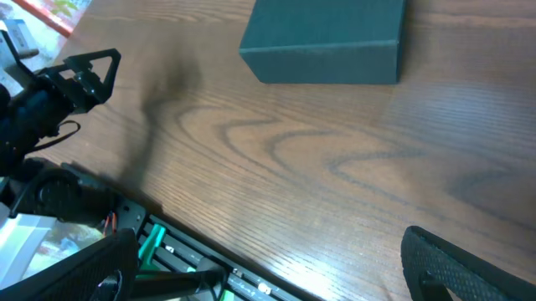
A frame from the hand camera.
For the fingertips to be even with the box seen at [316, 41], the arm must advance 28 centimetres.
With respect to the gripper tips, the lateral displacement of the box is 6 centimetres to the right.
